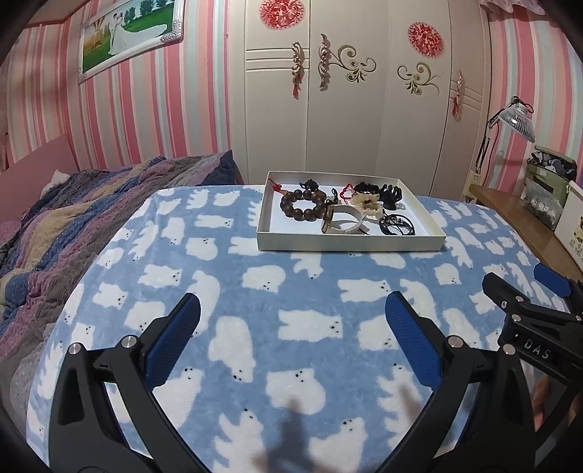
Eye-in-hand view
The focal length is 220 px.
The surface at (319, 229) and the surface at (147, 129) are 1.971 m apart.
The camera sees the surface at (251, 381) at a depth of 0.186 m.
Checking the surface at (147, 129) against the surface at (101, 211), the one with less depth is the surface at (101, 211).
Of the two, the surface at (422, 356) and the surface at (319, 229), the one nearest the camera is the surface at (422, 356).
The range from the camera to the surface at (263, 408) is 0.163 m.
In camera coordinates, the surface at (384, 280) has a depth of 0.300 m.
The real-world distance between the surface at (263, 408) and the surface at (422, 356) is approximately 0.171 m.
